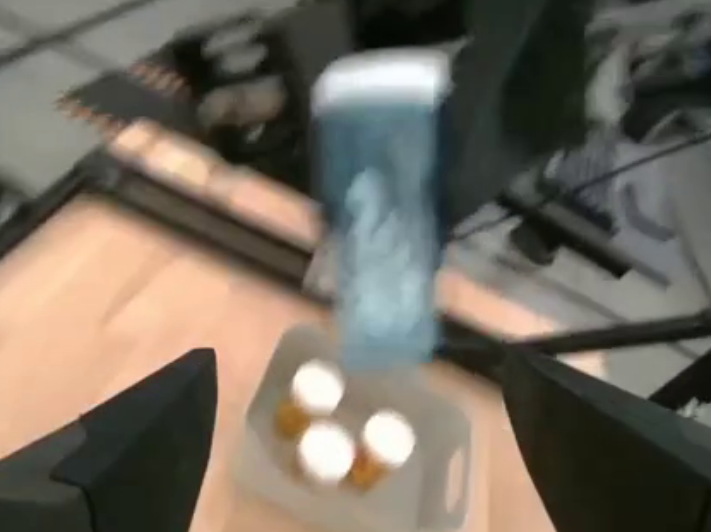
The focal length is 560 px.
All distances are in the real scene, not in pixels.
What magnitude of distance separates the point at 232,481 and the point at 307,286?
0.829 feet

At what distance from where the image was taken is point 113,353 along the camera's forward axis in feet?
1.611

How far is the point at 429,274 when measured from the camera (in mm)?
118

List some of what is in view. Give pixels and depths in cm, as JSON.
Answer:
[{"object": "bottle", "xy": [379, 223], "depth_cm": 11.6}]

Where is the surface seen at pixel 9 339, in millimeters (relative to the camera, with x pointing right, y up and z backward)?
(-300, -64, -456)

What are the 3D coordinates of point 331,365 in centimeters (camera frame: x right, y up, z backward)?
(-2.3, -9.2, -51.2)

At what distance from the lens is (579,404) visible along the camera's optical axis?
83 mm

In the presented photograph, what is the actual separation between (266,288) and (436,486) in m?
0.282

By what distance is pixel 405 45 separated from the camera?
0.179 meters

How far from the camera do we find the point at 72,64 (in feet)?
7.676

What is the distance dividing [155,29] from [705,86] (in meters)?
3.178

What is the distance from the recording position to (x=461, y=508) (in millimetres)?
442

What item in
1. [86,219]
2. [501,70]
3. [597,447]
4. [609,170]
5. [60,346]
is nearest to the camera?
[597,447]

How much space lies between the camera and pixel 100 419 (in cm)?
7.2

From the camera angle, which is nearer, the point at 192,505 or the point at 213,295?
the point at 192,505

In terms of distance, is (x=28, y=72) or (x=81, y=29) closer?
(x=28, y=72)

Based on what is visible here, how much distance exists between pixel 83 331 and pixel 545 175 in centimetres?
79.9

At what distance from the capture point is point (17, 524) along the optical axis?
45 millimetres
